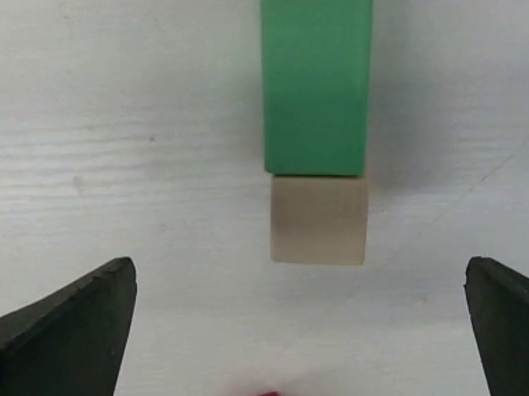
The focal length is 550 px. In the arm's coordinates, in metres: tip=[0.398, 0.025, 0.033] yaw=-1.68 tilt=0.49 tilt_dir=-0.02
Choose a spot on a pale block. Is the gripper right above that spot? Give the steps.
Pale block: pixel (318, 213)
Going straight down, the gripper lands at: (308, 223)
Error right in the image ≈ 0.004 m
Error up in the image ≈ 0.003 m
Image right, in the arm's axes = (cos(yaw), sin(yaw)) = (cos(-1.68), sin(-1.68)) = (-0.109, -0.994)
Image up, in the arm's axes = (-sin(yaw), cos(yaw)) = (0.994, -0.109)
Move = error right · image right + error up · image up = 0.004 · (-0.109, -0.994) + 0.003 · (0.994, -0.109) = (0.003, -0.004) m
Goal = tip + move = (0.398, 0.025) + (0.003, -0.004) = (0.401, 0.021) m
Length of the move = √(0.003² + (-0.004)²) = 0.005 m
Lined up (within 0.02 m)? 0.005 < 0.02, so yes
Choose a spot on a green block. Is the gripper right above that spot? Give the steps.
Green block: pixel (315, 0)
Going straight down, the gripper lands at: (308, 223)
Error right in the image ≈ 0.002 m
Error up in the image ≈ 0.065 m
Image right, in the arm's axes = (cos(yaw), sin(yaw)) = (cos(-1.68), sin(-1.68)) = (-0.109, -0.994)
Image up, in the arm's axes = (-sin(yaw), cos(yaw)) = (0.994, -0.109)
Move = error right · image right + error up · image up = 0.002 · (-0.109, -0.994) + 0.065 · (0.994, -0.109) = (0.064, -0.009) m
Goal = tip + move = (0.398, 0.025) + (0.064, -0.009) = (0.462, 0.016) m
Length of the move = √(0.064² + (-0.009)²) = 0.065 m
Lined up (within 0.02 m)? 0.065 ≥ 0.02, so no
